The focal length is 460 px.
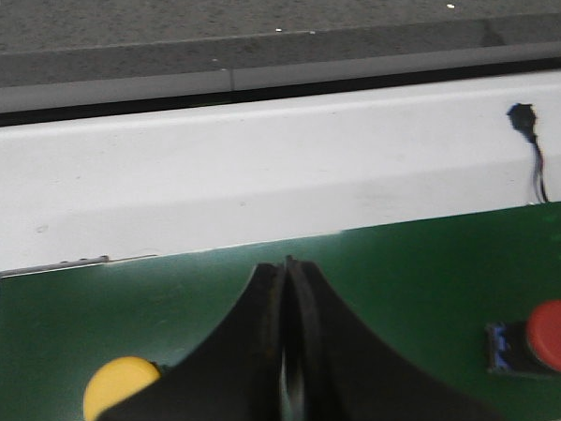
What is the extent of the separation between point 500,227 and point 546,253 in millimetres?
35

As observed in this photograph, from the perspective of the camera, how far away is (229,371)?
7.0 centimetres

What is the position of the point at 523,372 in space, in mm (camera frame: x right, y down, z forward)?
(144, 96, 280)

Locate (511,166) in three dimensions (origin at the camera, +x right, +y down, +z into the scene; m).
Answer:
(0.220, -0.042, 0.437)

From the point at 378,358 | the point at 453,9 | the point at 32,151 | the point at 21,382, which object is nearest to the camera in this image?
the point at 378,358

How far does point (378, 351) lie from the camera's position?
0.253ft

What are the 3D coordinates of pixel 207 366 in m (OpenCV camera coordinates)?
(-0.011, 0.024, 0.072)

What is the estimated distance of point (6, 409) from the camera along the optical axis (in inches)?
11.51

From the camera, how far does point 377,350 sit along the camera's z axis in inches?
3.05

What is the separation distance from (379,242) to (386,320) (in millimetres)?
55

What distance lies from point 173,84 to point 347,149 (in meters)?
0.181

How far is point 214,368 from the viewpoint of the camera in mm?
71

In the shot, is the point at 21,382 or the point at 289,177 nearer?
the point at 21,382

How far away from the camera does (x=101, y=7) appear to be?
1.295 ft

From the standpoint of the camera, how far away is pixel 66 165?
0.437m

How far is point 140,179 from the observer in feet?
1.413

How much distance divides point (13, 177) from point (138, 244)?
0.462 ft

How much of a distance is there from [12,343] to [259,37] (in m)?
0.293

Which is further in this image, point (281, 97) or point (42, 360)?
point (281, 97)

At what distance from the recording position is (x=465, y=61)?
0.465 m

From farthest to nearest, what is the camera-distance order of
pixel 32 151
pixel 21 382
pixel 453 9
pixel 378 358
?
1. pixel 32 151
2. pixel 453 9
3. pixel 21 382
4. pixel 378 358

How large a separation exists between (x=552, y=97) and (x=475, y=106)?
83 millimetres

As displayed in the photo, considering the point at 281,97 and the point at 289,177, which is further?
the point at 281,97
